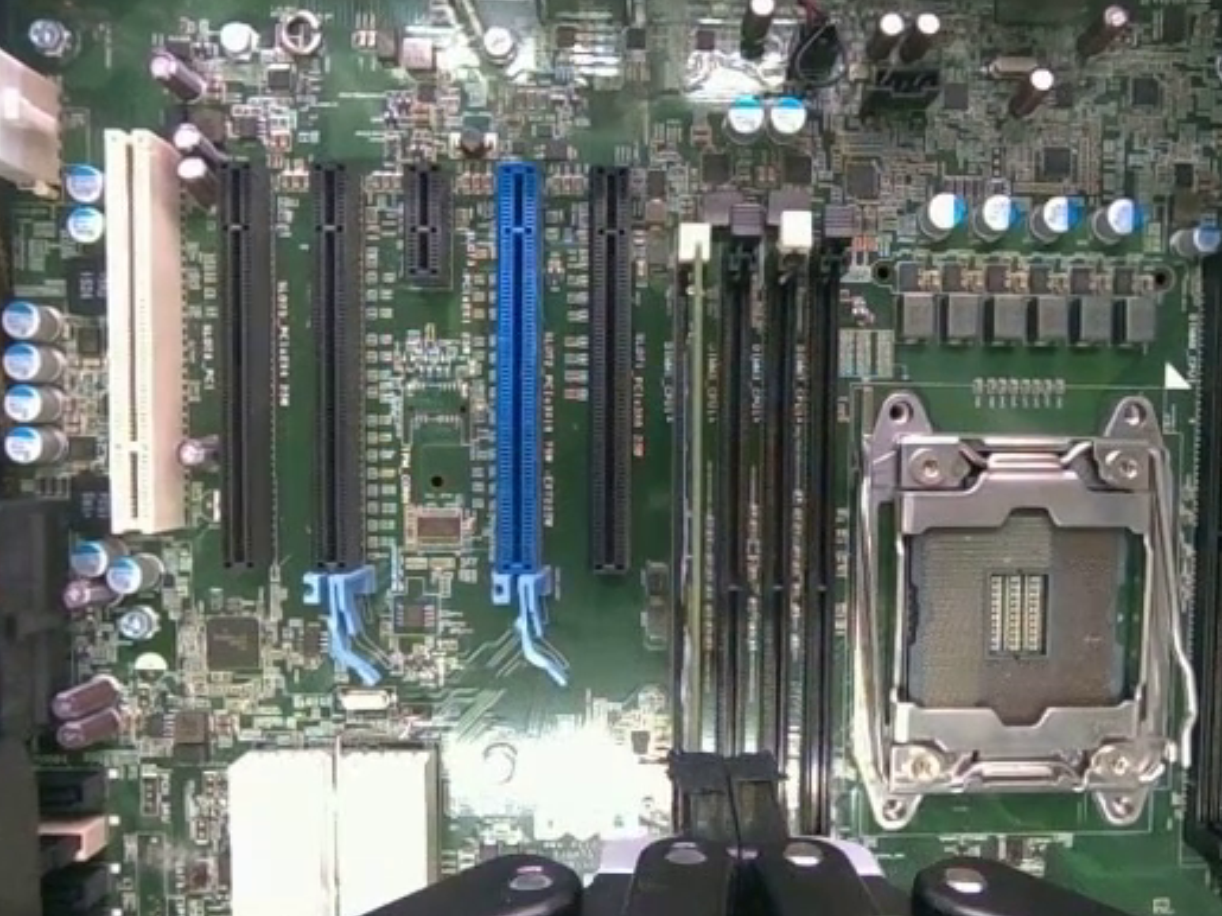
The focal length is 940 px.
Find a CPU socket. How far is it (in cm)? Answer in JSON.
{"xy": [1016, 646], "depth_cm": 22.0}
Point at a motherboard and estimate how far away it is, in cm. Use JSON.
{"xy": [570, 385], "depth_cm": 21.6}
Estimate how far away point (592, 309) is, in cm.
21.0
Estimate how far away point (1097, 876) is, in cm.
22.6
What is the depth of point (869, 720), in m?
0.221
